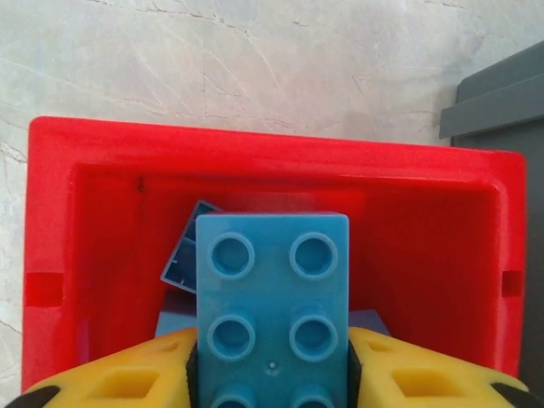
[request] Tell me the distance from the camera to the spot at 534,133. Give it in millimetres. Answer in JSON.
[reply] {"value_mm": 129}
[request] distance camera the spot at 278,226
Give it in millimetres. Answer in JSON.
[reply] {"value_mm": 76}
[request] Tell me the distance from the viewpoint to the spot at 101,315. Give it in millimetres. Answer in JSON.
[reply] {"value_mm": 96}
[request] Does the spot at 379,330 lie farther from the camera than the spot at 105,142? Answer in JSON.
[reply] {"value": true}
